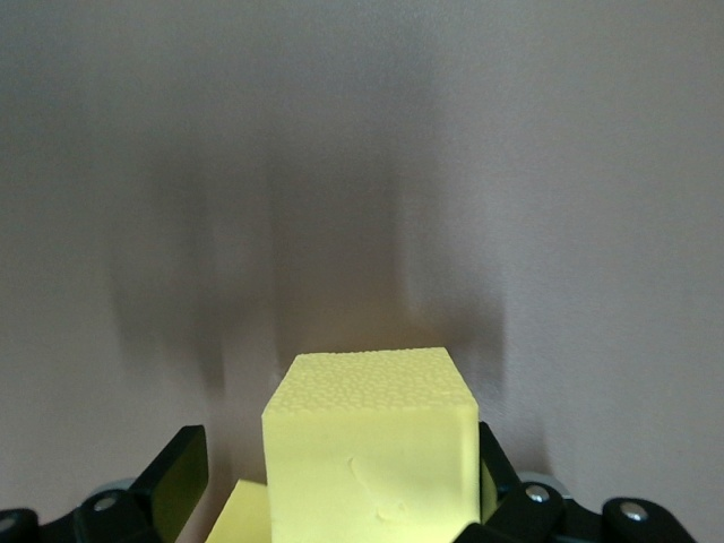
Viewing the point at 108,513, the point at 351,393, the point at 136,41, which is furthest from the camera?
the point at 136,41

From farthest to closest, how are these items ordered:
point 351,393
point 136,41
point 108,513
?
point 136,41, point 351,393, point 108,513

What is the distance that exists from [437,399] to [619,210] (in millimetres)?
108

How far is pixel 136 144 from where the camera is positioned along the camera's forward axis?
169 millimetres

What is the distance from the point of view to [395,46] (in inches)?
6.43

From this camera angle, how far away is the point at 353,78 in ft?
0.541

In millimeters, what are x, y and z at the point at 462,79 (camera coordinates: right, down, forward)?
(37, -73, 164)

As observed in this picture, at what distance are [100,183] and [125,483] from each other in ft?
0.400

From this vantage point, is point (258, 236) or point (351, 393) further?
point (258, 236)

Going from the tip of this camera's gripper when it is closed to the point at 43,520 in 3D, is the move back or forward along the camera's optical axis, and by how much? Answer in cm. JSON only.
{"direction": "forward", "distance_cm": 2.1}

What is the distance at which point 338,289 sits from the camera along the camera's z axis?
0.564ft

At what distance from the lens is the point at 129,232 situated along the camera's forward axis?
17.2cm

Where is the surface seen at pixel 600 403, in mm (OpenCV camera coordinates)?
(94, 52, 173)

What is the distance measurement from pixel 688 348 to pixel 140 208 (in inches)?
8.75

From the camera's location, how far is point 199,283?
173 mm

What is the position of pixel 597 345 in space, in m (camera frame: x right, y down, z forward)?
(0.092, 0.029, 0.171)

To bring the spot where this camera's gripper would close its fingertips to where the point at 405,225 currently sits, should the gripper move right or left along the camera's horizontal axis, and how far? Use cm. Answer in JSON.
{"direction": "right", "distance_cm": 2.6}

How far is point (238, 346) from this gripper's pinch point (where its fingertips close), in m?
0.051

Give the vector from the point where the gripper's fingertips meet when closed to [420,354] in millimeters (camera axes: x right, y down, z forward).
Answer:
(32, -29, 2)

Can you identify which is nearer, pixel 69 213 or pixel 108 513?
pixel 108 513

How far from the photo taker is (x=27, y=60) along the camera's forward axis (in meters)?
0.167

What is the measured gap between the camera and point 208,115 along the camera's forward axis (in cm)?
16.7

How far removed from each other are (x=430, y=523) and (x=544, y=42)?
0.549 feet

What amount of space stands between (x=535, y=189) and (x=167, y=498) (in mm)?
159

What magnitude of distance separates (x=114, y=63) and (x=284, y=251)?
0.097 meters

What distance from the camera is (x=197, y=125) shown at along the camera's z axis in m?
0.168

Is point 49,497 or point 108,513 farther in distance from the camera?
point 49,497
